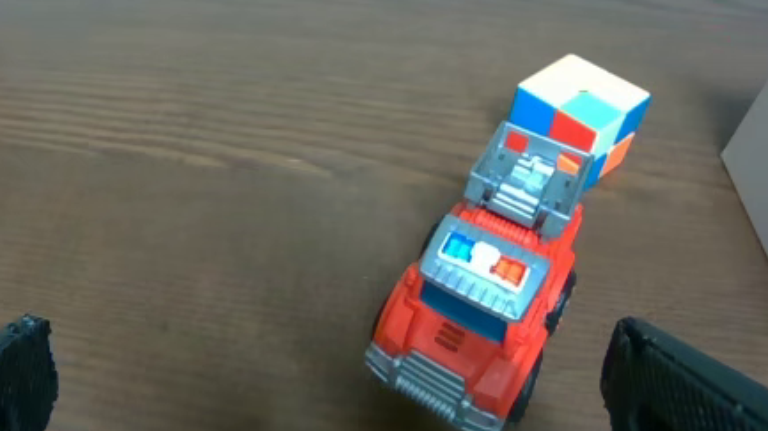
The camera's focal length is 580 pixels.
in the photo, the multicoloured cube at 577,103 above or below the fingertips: Above
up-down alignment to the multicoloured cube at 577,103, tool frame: 3.7 centimeters down
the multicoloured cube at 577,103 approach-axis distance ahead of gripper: 20.3 centimeters
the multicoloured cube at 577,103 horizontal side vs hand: Right
